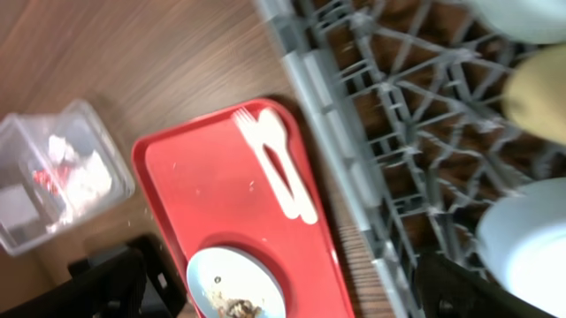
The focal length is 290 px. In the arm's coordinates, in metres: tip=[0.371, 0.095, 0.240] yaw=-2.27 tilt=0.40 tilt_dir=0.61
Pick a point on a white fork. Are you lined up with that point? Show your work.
White fork: at (246, 123)
Going straight down, the gripper lands at: (367, 123)
Error right in the picture ≈ -0.146 m
Error up in the picture ≈ -0.011 m
Picture right, in the arm's axes = (cos(yaw), sin(yaw)) = (cos(-2.27), sin(-2.27)) = (-0.644, -0.765)
Picture up, in the arm's axes = (-sin(yaw), cos(yaw)) = (0.765, -0.644)
Move = error right × picture right + error up × picture up = -0.146 × (-0.644, -0.765) + (-0.011) × (0.765, -0.644) = (0.086, 0.119) m
Target = tip + move = (0.371, 0.095) + (0.086, 0.119) = (0.457, 0.214) m
Length of the move = √(0.086² + 0.119²) = 0.147 m
Lined up (within 0.02 m)? 0.147 ≥ 0.02, so no
